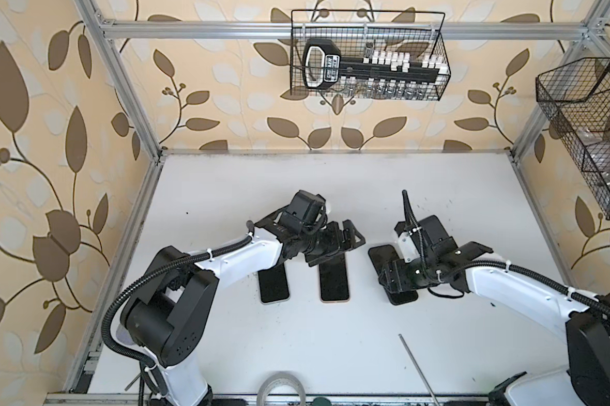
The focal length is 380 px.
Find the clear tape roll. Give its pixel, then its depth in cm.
(270, 380), 76.7 cm
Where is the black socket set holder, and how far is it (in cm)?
(382, 71), 83.8 cm
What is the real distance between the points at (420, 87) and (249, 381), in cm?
75.9
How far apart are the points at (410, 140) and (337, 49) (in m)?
0.502
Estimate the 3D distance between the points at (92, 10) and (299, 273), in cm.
79.6
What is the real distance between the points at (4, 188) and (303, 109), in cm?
73.3
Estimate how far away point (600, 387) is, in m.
0.441
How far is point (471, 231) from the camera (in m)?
1.034
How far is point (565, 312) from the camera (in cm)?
47.0
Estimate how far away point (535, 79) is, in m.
0.865
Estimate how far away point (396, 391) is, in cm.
79.0
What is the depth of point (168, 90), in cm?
109.1
